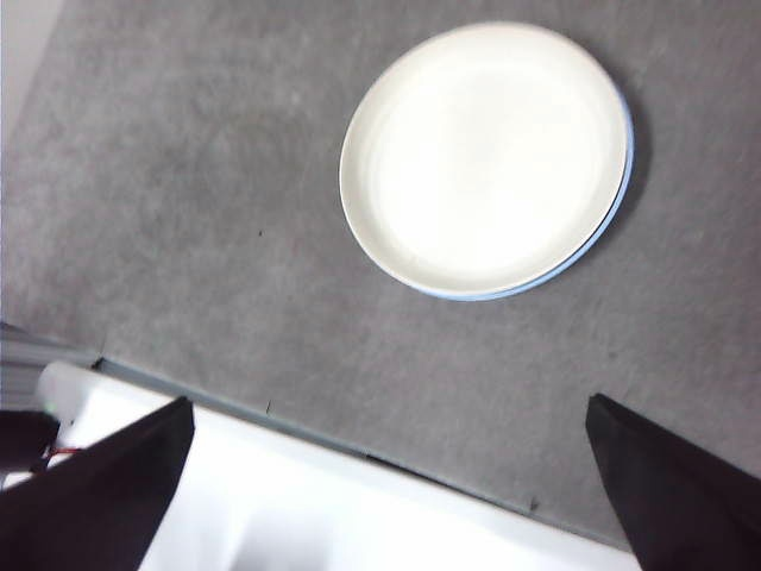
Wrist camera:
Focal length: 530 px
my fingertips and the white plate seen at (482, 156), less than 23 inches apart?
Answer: yes
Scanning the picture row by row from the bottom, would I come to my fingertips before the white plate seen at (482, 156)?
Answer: yes
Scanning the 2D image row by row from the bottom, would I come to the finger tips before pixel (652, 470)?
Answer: no
